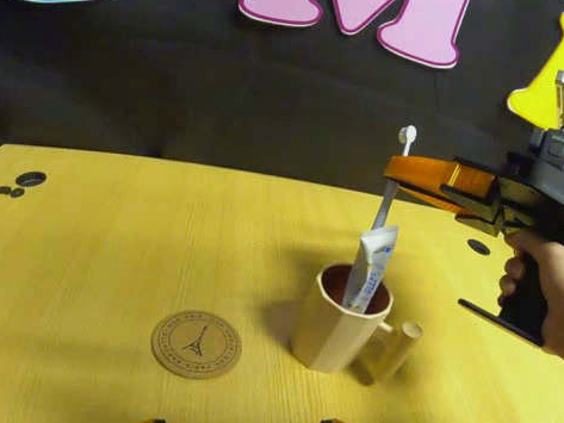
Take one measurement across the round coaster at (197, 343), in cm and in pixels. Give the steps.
Actual size ≈ 8.6 cm
Opposite edges: (152, 344), (241, 344)
Size in the image = 241 - 152 = 89 px
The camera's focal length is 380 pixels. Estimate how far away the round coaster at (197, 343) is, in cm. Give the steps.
Depth = focal length · actual size / size in the image = 380 · 8.6 / 89 = 36.7 cm
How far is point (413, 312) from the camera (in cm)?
43.9
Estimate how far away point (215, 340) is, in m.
0.358
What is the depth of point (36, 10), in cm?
36.2
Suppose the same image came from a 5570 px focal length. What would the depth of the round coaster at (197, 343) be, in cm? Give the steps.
Depth = focal length · actual size / size in the image = 5570 · 8.6 / 89 = 538.2 cm
